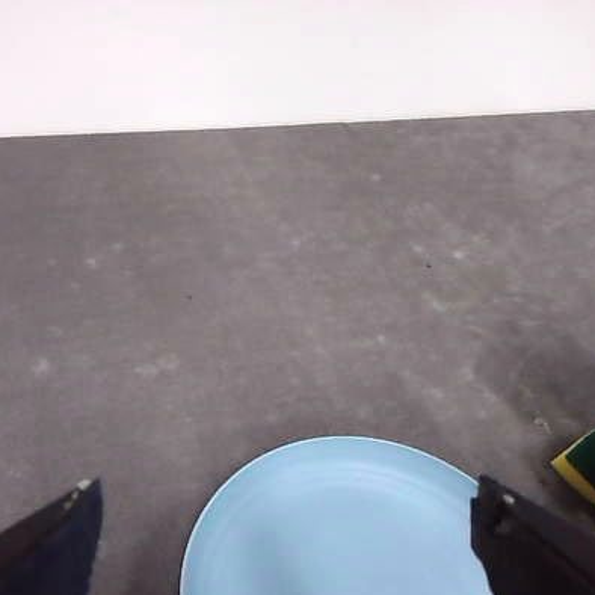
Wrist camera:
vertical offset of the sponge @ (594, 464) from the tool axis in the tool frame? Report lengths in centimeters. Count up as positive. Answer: -14
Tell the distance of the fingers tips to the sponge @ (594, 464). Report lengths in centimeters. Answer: 37
